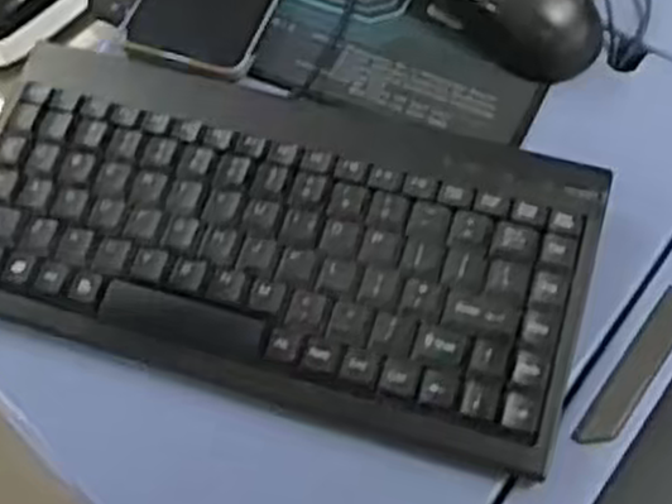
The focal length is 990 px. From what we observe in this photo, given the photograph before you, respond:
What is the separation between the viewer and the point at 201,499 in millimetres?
425

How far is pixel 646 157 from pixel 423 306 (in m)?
0.148

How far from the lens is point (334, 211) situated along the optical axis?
45.5 cm

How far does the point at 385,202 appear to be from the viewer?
45.6cm

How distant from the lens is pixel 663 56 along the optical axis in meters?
0.529

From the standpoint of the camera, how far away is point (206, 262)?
449 mm

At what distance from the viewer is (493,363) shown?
421 millimetres

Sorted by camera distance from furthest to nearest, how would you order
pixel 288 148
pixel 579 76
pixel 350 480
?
1. pixel 579 76
2. pixel 288 148
3. pixel 350 480

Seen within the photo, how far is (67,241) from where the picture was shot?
0.458m

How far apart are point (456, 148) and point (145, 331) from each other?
6.63 inches

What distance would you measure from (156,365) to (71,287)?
0.054 metres

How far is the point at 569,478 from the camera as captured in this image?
423 millimetres

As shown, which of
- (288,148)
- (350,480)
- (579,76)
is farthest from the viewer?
(579,76)

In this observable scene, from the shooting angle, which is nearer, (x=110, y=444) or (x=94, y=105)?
(x=110, y=444)

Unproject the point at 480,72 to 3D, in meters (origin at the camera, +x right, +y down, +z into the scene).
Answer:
(0.076, -0.094, 0.523)

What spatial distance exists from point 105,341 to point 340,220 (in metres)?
0.118

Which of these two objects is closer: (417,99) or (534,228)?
(534,228)

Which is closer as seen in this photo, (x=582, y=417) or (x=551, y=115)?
(x=582, y=417)

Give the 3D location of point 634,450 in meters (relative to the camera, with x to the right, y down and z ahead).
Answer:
(0.125, 0.083, 0.429)

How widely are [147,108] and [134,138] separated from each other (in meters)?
0.019

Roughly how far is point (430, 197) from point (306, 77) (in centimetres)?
11.2

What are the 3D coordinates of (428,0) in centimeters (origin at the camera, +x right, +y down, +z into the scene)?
(5.1, -13.8, 54.4)

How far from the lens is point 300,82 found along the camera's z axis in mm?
519
